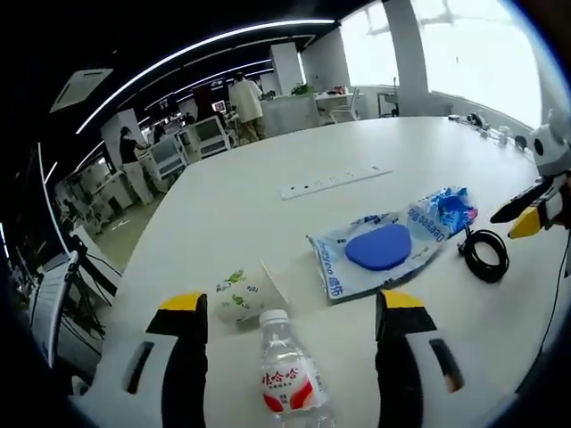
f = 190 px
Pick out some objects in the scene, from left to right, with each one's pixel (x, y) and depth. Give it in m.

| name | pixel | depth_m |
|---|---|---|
| white office chair | [169, 155] | 2.269 |
| white office chair | [211, 137] | 2.264 |
| white paper cup | [248, 292] | 0.188 |
| green potted plant | [301, 89] | 3.013 |
| white power strip | [311, 186] | 0.443 |
| white office chair | [349, 110] | 2.396 |
| blue wet wipes package | [432, 219] | 0.242 |

